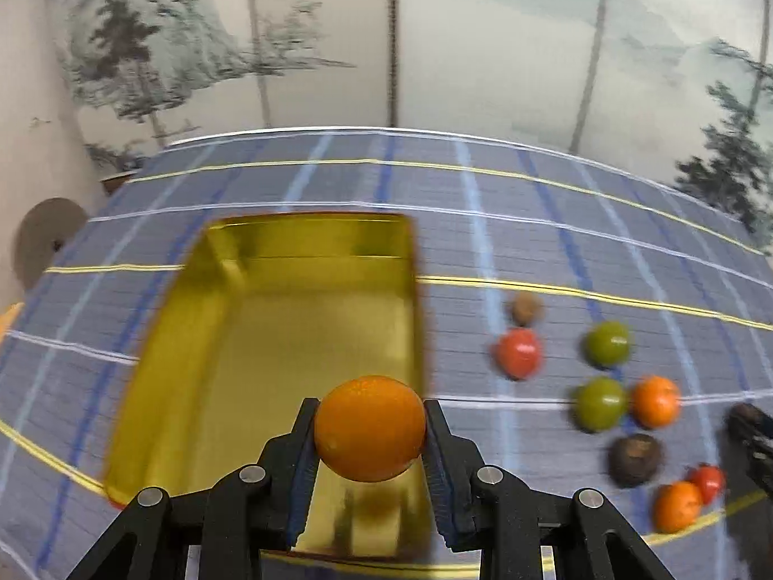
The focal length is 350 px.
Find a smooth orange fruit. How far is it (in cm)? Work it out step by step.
Position in the image: (369, 421)
Edges: (314, 428), (424, 428)
Size in pixels = 424 - 314 = 110 px
True size ≈ 3.3 cm
Depth = focal length · true size / size in pixels = 350 · 3.3 / 110 = 10.5 cm
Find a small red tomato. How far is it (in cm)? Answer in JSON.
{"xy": [519, 350], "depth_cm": 20.9}
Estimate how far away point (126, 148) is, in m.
1.093
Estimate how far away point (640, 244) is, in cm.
32.5
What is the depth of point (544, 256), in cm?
30.4
